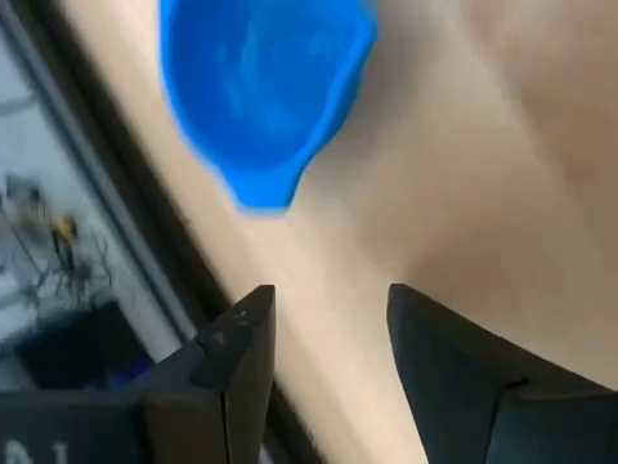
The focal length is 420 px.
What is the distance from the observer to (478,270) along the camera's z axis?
97 millimetres

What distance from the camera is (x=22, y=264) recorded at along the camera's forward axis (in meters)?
2.29

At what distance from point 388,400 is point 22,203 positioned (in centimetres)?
256.3

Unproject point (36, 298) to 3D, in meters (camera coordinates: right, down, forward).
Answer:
(-1.496, 0.365, 2.235)

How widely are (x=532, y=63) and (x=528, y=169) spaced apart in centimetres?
2.0

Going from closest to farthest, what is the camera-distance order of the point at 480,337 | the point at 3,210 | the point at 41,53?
the point at 480,337
the point at 41,53
the point at 3,210

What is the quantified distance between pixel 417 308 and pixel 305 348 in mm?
58

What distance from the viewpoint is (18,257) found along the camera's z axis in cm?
229.2

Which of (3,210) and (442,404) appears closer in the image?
(442,404)

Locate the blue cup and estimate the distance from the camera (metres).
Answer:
[263,89], 0.102 metres

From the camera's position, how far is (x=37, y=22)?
15.6 cm

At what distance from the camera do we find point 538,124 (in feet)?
0.26

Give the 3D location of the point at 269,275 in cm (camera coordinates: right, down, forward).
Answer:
(-1.3, 1.4, 13.7)

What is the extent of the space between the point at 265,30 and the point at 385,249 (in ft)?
0.20

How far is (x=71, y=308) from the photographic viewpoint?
6.879 ft

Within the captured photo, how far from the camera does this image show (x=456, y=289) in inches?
4.00

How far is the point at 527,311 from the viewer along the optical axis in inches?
3.68

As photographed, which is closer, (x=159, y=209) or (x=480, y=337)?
(x=480, y=337)
